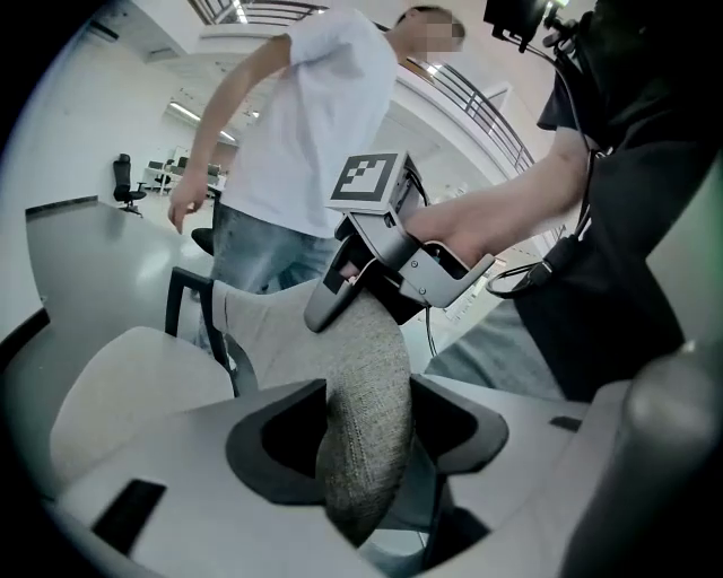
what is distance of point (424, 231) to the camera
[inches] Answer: 4.9in
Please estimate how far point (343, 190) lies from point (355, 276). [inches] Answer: 2.9in
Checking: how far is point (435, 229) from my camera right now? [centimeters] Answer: 12.1cm
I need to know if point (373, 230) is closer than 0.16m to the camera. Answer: yes
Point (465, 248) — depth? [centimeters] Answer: 11.7cm
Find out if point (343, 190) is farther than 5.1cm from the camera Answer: yes
